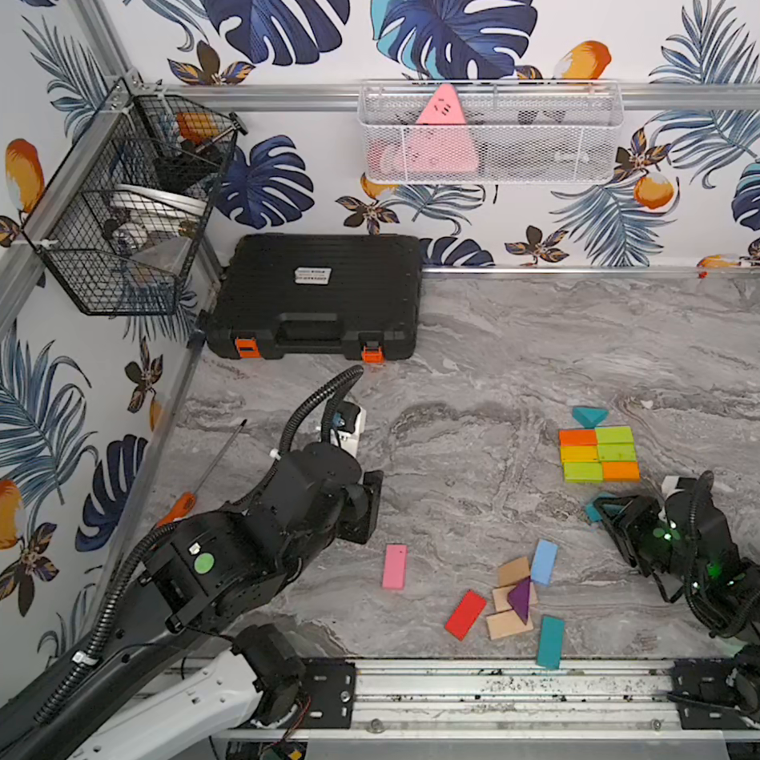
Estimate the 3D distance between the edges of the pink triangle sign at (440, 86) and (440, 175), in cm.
13.1
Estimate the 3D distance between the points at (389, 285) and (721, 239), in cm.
69.0
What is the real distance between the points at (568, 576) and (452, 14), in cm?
83.1
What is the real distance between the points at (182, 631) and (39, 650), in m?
0.503
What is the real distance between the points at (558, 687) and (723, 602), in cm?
25.2
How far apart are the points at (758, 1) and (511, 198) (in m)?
0.491
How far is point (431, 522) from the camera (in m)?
0.915
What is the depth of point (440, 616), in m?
0.829
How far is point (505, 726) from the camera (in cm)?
74.9
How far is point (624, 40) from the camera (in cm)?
90.0
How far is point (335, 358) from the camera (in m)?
1.111
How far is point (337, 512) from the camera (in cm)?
53.7
